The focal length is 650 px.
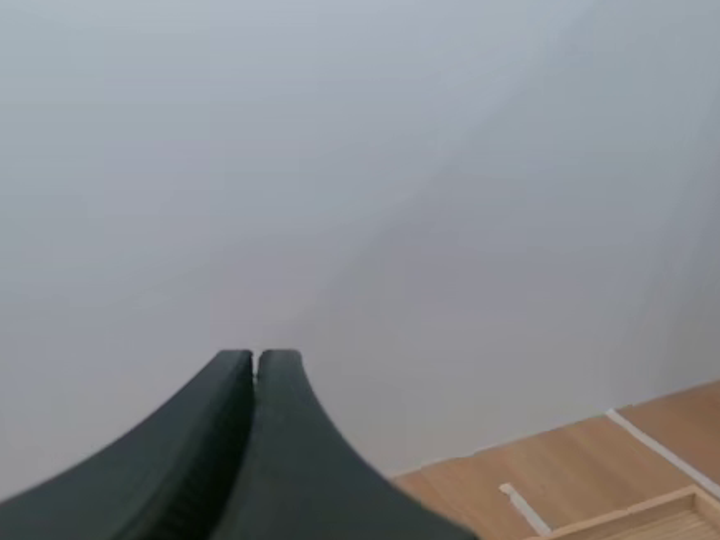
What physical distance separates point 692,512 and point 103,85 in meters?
0.587

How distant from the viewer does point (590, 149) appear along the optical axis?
0.619 metres

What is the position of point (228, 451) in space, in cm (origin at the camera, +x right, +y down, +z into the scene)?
(-2.0, 2.7, 9.7)

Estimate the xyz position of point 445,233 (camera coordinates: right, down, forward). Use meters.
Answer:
(0.077, -0.034, 0.594)

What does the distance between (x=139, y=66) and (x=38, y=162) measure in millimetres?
105

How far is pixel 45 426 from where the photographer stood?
52.9cm

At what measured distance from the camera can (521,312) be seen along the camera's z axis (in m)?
0.648

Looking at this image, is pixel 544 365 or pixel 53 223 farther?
pixel 544 365

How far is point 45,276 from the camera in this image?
0.492 metres

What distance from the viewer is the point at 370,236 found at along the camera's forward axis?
0.572 m

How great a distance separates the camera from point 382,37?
521 millimetres

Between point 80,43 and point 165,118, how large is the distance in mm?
81

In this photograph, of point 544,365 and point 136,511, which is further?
point 544,365

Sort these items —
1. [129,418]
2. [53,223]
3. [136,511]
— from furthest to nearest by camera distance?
[129,418], [53,223], [136,511]

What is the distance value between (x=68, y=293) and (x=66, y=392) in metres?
0.086

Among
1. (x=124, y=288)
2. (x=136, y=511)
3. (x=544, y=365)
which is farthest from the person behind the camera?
(x=544, y=365)

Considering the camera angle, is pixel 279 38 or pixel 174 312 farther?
pixel 174 312

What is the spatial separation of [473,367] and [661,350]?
0.230 meters

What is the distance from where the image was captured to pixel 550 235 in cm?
63.3

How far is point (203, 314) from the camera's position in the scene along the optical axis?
0.543 metres

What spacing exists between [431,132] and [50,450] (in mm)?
422

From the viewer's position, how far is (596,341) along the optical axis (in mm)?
691

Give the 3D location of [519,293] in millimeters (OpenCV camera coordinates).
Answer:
(155, 22, 641)
